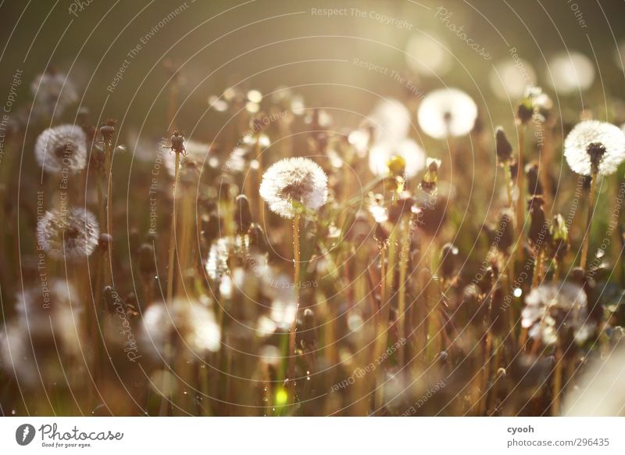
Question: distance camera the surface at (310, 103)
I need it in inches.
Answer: 16.2

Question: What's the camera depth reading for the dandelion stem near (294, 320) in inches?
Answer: 15.4

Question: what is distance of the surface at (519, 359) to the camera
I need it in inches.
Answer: 15.8

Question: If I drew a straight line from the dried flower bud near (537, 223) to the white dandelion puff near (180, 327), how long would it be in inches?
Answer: 8.6

